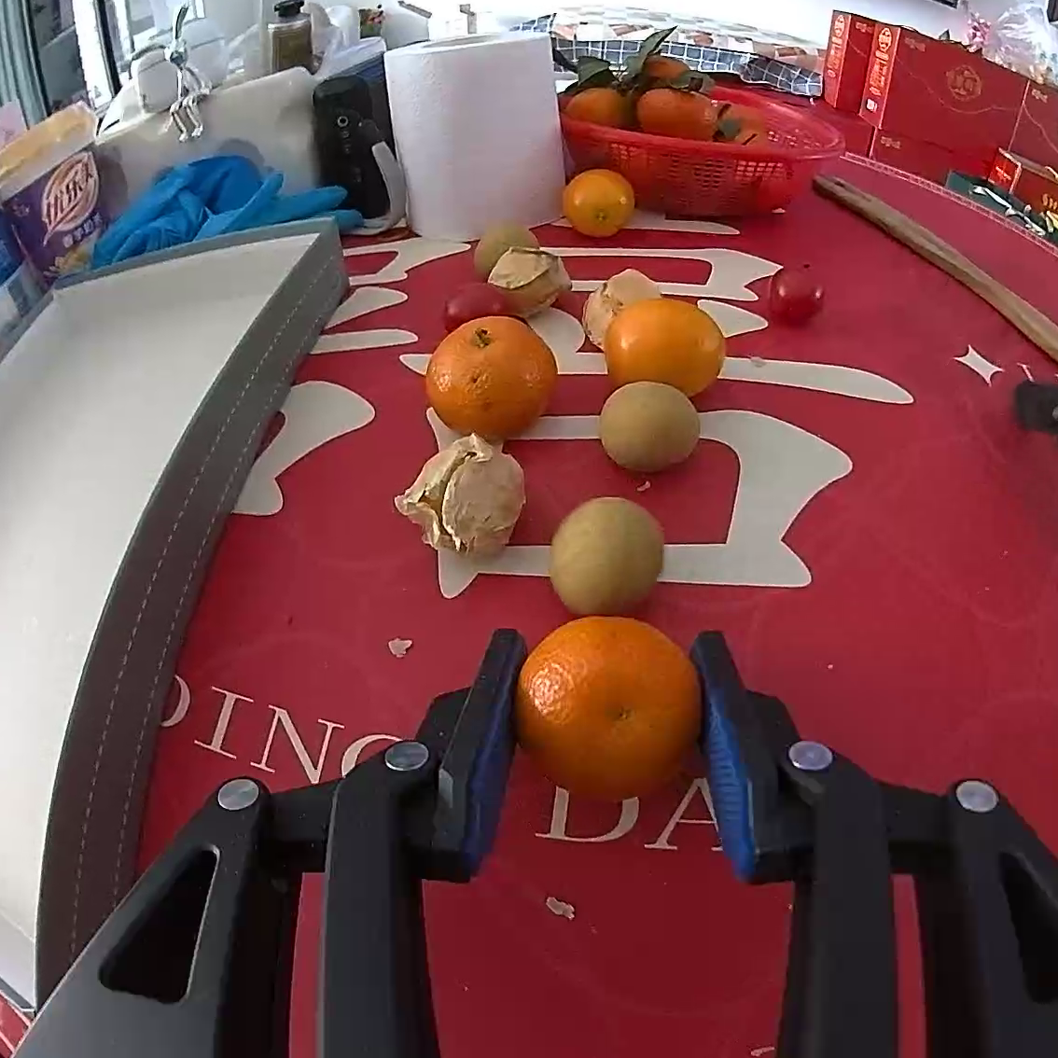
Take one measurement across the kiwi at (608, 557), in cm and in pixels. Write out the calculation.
Actual size: about 2.6 cm
Opposite edges: (549, 557), (664, 557)
Size in the image = 664 - 549 = 115 px
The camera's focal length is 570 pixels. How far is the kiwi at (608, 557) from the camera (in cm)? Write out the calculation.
Distance from the camera = focal length * actual size / size in the image = 570 * 2.6 / 115 = 12.9 cm
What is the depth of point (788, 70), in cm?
116.0
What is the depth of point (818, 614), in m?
0.137
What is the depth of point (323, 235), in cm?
19.0
